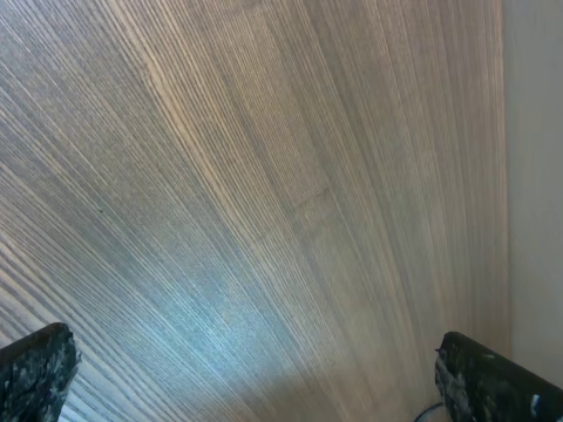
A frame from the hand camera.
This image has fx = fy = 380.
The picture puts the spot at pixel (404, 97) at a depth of 0.377 m.
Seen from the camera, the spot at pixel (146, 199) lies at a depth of 0.259 m.
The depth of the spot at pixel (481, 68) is 0.435 m.
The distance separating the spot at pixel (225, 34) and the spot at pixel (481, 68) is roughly 0.320 m.
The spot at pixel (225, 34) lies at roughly 0.255 m from the camera.
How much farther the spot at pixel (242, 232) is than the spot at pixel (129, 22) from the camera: 0.097 m.
